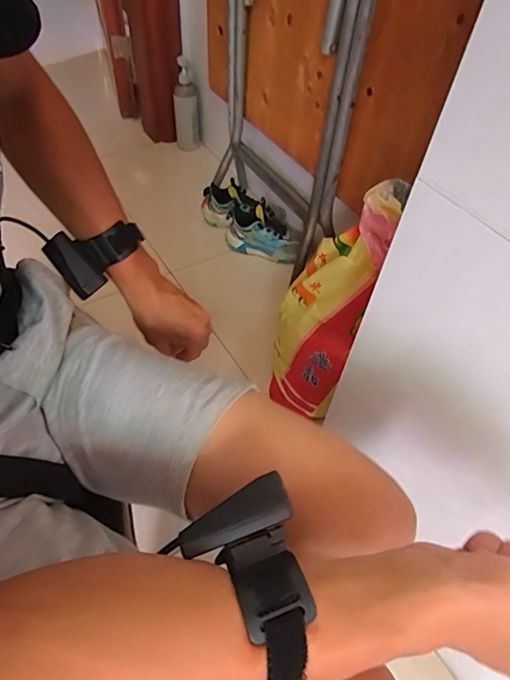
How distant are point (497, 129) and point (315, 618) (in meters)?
0.44

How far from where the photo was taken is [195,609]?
0.721 feet

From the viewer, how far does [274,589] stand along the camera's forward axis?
0.23 metres

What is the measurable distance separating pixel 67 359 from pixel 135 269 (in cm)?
14.9

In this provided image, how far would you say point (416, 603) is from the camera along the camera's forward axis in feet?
0.74

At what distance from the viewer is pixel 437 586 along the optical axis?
0.23 metres

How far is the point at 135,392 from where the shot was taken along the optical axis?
384 millimetres

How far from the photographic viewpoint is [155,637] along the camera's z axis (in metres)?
0.21

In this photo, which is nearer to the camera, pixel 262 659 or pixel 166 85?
pixel 262 659

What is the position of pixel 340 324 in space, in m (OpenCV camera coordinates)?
(0.137, -0.026, 0.720)

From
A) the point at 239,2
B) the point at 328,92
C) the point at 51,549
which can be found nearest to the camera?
the point at 51,549

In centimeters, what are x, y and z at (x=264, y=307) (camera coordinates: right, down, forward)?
(3.9, -13.5, 187.5)

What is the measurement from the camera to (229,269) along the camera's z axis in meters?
1.88

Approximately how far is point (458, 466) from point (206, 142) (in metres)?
1.26

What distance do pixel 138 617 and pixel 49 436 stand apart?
23.1cm

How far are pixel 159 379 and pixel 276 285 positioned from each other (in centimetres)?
149.9

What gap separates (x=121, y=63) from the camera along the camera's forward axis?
1.43 metres

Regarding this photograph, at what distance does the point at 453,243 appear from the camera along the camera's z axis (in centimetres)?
35.3

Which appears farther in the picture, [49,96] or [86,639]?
[49,96]

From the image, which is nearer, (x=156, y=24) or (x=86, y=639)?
(x=86, y=639)

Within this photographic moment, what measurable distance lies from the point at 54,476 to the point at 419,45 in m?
0.72

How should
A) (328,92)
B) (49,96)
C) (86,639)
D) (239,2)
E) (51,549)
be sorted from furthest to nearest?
(239,2) → (328,92) → (49,96) → (51,549) → (86,639)

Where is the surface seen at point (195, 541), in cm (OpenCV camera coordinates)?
(-3.5, 11.7, 26.0)
